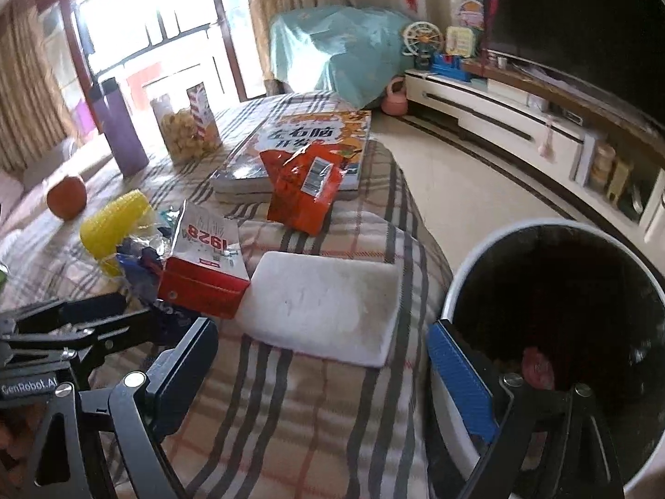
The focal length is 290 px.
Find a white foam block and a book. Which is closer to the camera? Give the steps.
White foam block: pixel (326, 307), depth ≈ 13.1 cm
Book: pixel (241, 176), depth ≈ 27.9 cm
Compare the depths: 13.1 < 27.9
Closer: white foam block
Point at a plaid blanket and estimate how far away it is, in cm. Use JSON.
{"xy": [285, 436], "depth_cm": 12.2}
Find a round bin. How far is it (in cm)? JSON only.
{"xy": [559, 286], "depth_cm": 17.0}
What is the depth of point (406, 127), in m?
1.534
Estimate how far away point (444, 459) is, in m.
0.101
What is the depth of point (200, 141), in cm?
39.4
